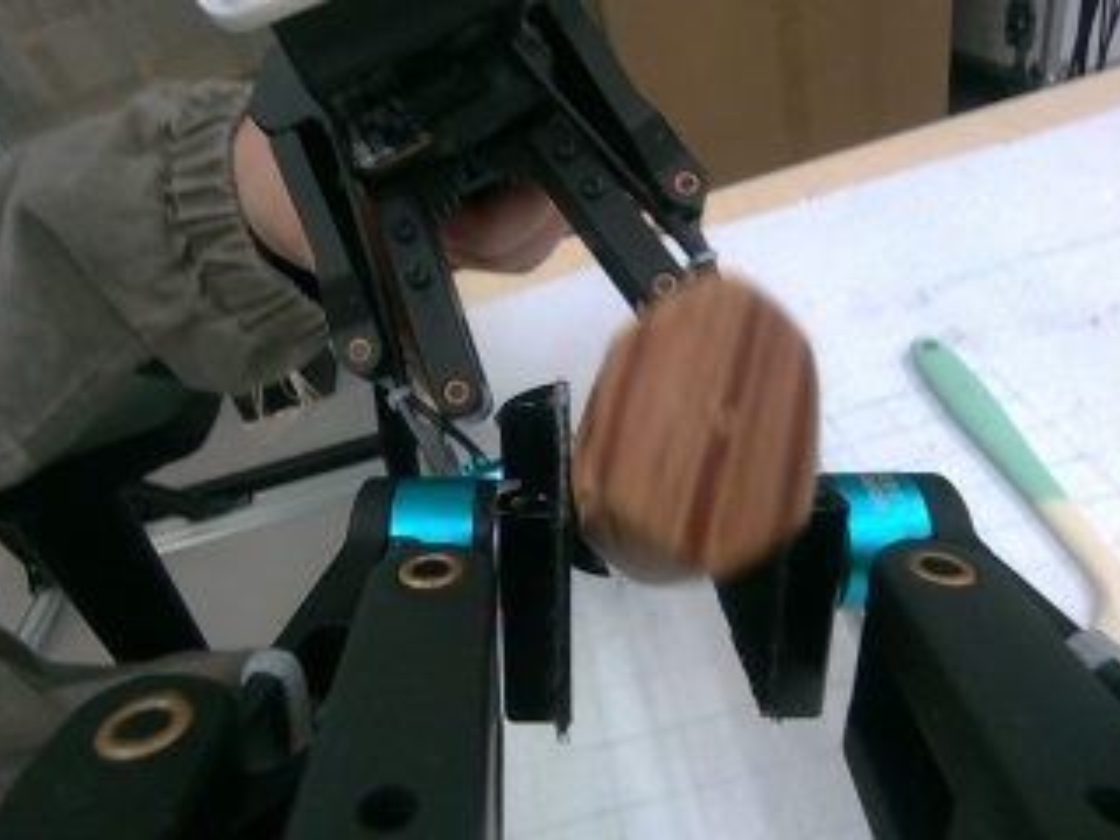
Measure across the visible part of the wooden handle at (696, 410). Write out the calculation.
Physical span: about 3.1 cm
Opposite edges: (696, 288), (696, 572)
Apparent span = 572 - 288 = 284 px
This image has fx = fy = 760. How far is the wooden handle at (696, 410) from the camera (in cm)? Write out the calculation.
Distance from the camera = focal length * physical span / apparent span = 760 * 3.1 / 284 = 8.3 cm
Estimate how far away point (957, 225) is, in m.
0.423
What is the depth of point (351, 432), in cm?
163.2
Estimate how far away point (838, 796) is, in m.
0.209
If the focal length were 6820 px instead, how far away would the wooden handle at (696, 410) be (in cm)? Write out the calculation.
Distance from the camera = focal length * physical span / apparent span = 6820 * 3.1 / 284 = 74.4 cm
